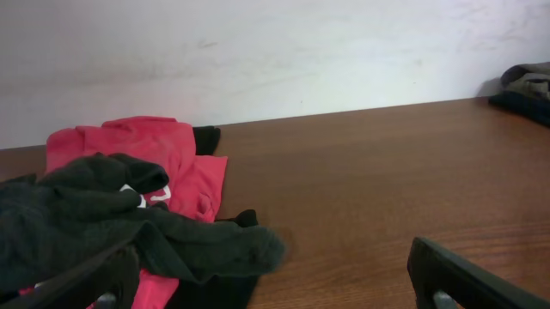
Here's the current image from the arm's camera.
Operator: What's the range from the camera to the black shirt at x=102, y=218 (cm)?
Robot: Approximately 24.6 centimetres.
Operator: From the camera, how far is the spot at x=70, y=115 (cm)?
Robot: It's 57.6 centimetres away.
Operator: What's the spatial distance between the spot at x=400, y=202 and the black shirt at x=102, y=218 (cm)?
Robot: 33.9 centimetres or so.
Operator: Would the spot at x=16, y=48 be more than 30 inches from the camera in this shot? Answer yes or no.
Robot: No
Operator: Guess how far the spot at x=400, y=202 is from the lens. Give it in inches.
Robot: 14.4 inches.
